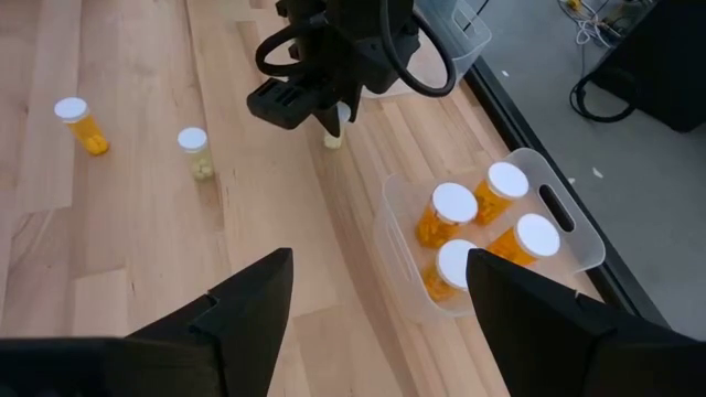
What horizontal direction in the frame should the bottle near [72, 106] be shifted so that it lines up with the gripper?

right

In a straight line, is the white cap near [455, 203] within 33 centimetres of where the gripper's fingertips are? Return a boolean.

true

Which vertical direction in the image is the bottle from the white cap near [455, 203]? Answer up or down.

up

